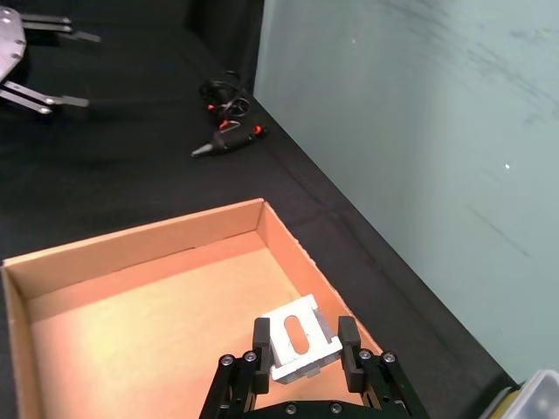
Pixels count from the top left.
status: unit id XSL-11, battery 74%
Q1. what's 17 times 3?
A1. 17 times 3 is 51.

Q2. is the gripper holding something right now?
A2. yes, it has a white piece with an oval hole between its fingers.

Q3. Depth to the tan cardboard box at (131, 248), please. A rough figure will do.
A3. Somewhere near 11in.

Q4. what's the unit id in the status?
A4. the unit id is XSL-11.

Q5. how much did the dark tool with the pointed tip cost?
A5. i can't tell what it cost just from a photo.

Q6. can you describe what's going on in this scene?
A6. a black gripper is holding a white part with an oval hole over an open, empty-looking cardboard box. the box sits on a black cloth surface next to a plain pale blue-grey panel. there's a dark tool with a pointed tip and a cord farther back, and part of a metal device at the top left.

